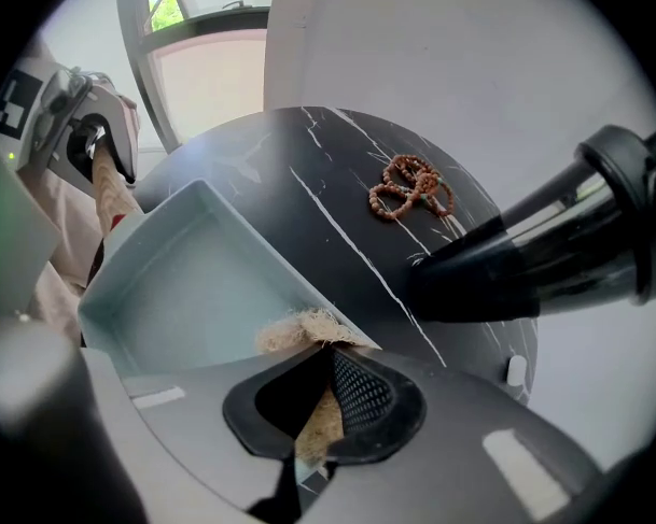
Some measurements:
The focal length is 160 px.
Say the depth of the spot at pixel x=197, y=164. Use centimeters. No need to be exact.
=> 14cm
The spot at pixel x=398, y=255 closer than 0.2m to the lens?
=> yes
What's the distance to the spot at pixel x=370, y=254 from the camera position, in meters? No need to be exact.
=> 0.15m
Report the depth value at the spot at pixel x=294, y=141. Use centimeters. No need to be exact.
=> 18cm
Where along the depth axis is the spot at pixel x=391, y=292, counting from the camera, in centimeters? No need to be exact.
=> 14cm
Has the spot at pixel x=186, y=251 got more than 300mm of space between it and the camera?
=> no
